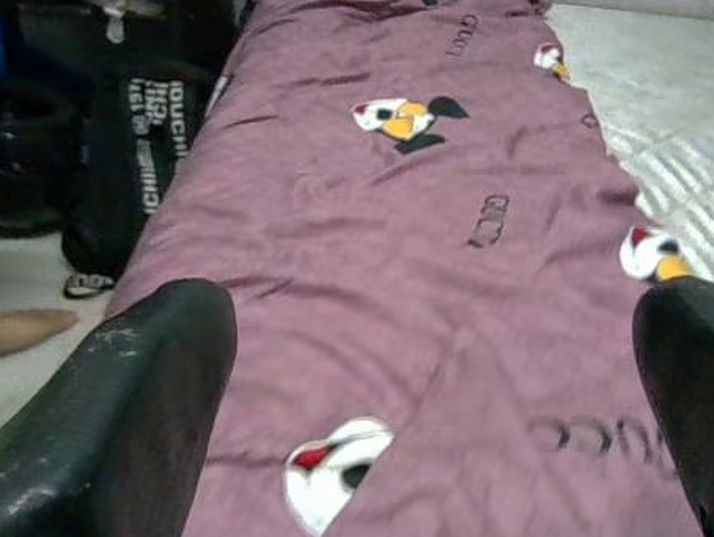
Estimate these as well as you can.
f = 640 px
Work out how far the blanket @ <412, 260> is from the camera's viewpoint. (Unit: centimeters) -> 48.9 centimeters
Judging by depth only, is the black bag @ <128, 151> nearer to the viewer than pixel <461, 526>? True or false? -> False
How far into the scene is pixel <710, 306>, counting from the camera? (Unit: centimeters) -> 8.4 centimeters
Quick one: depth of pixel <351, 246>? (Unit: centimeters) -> 50.2 centimeters
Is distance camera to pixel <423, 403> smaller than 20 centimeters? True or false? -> False
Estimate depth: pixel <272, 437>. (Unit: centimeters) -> 35.0 centimeters
